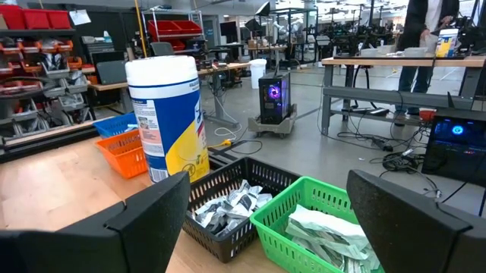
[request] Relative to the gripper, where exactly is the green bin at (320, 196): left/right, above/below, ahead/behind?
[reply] Right by 87 mm / down by 127 mm / forward by 173 mm.
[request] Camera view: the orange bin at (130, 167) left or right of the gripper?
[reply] Left.
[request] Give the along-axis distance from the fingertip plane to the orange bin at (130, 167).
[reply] 303 mm.
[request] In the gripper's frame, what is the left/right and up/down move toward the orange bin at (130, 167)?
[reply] Left by 218 mm / down by 152 mm.
